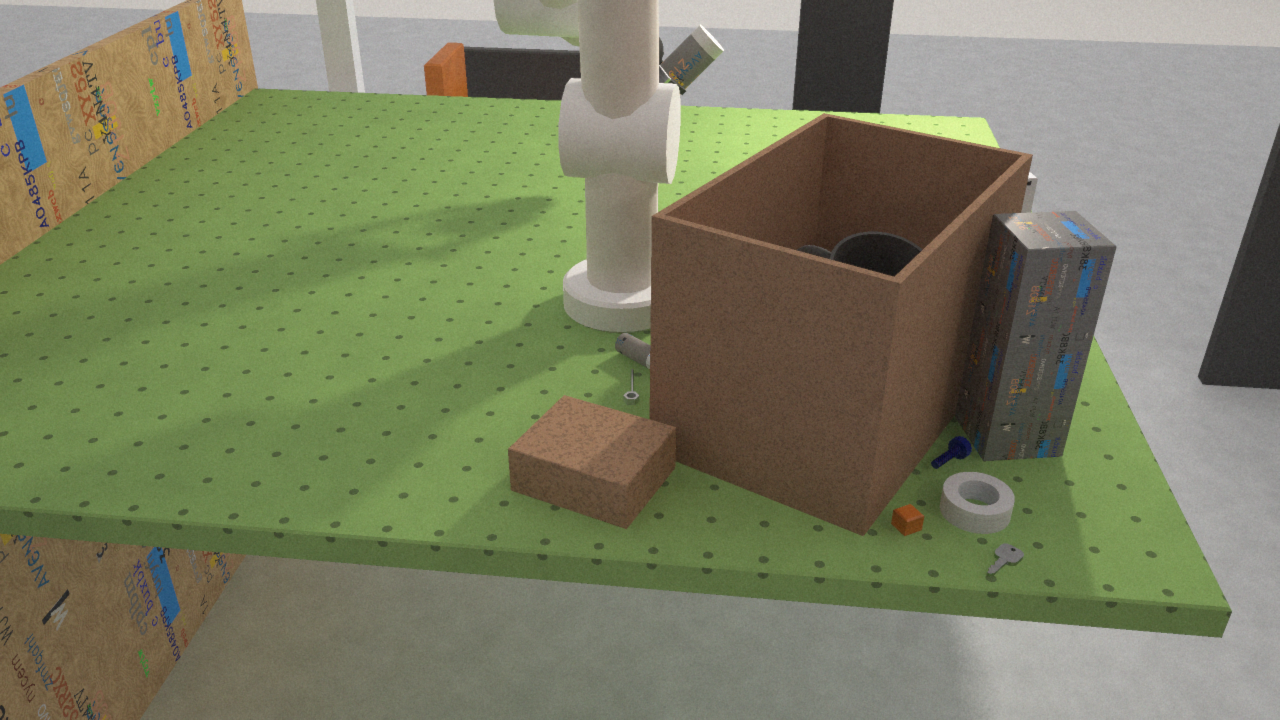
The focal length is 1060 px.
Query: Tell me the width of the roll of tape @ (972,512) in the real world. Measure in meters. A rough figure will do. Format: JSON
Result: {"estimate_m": 0.05}
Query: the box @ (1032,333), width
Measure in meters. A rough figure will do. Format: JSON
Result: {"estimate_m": 0.10}
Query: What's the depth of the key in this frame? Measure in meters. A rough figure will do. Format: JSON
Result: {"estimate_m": 0.80}
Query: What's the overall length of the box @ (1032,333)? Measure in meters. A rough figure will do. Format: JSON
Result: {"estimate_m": 0.21}
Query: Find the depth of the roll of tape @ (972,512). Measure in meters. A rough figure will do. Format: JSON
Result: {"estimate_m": 0.82}
